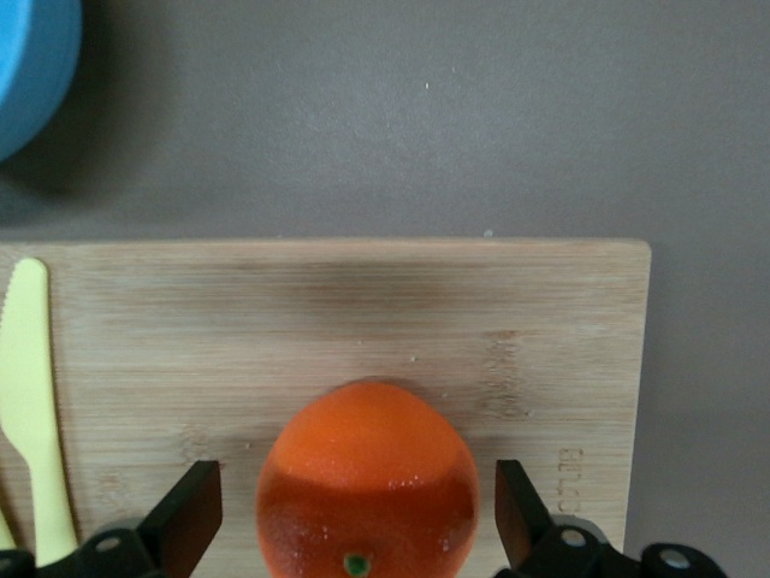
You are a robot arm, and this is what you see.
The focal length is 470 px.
Should the camera pan left to bring the pale yellow knife near 33,397 to the centre of the shot?
Yes
A vertical partition drawn in the image halfway between the orange near 367,482 and the pale yellow knife near 33,397 splits the picture in two. Which part holds the orange near 367,482: right or left?
Right
